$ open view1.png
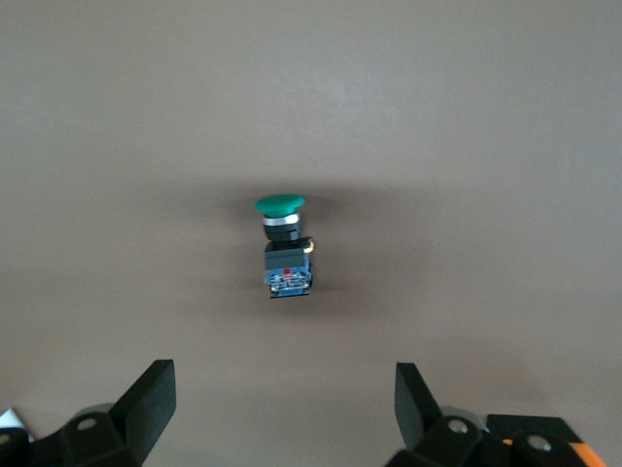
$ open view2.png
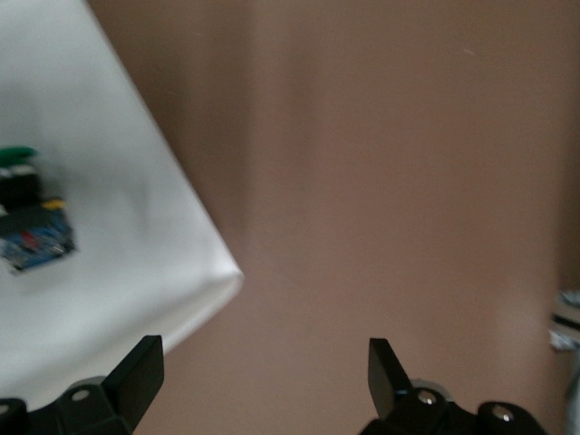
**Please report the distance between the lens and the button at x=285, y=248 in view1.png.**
29.0 centimetres.

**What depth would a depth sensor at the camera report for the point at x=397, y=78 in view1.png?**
28.5 centimetres.

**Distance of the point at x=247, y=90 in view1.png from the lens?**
29.0 centimetres.

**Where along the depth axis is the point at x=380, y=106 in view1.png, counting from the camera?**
29.0 centimetres.

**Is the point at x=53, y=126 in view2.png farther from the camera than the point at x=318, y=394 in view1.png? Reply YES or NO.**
NO.

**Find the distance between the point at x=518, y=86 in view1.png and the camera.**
28.3 centimetres.

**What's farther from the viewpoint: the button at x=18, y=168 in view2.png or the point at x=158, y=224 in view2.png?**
The point at x=158, y=224 in view2.png.

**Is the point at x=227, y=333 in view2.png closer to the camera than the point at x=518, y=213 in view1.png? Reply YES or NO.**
NO.

